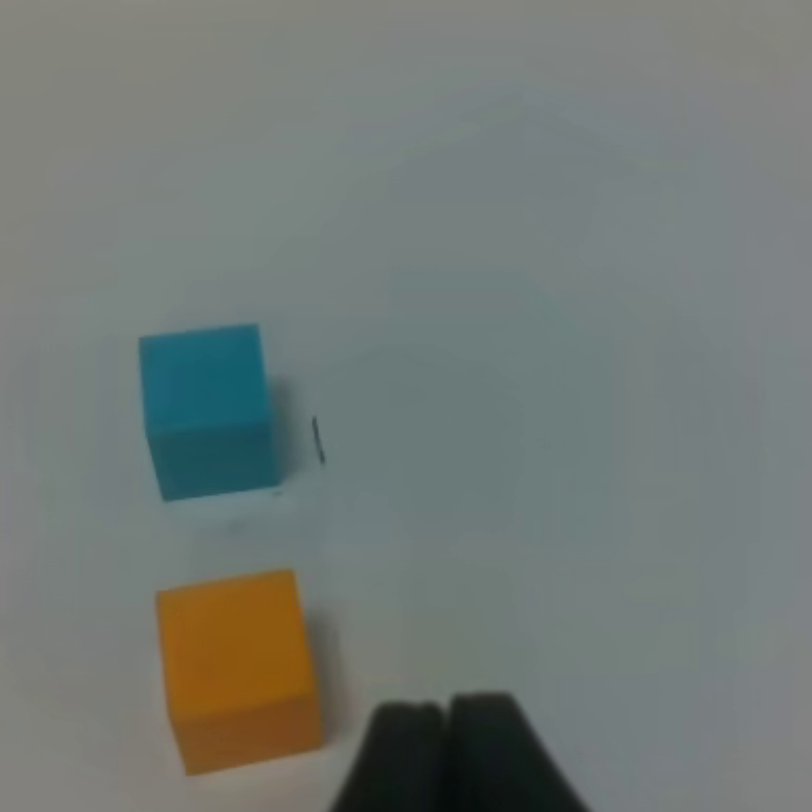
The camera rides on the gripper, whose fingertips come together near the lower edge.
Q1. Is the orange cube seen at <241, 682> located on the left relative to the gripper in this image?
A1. Yes

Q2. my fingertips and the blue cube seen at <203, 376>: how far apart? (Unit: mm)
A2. It measures 303mm.

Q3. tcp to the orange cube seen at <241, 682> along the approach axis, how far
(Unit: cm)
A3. 19.7cm or so.

